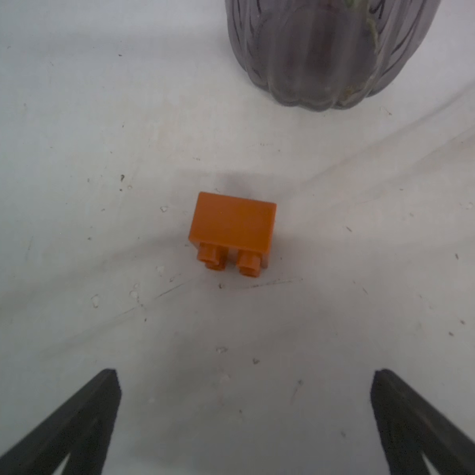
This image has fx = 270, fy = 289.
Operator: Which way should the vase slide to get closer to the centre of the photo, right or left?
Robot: left
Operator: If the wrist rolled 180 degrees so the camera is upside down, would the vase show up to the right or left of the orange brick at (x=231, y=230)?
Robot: left
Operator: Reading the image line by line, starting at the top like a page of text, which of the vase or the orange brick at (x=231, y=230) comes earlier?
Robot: the vase
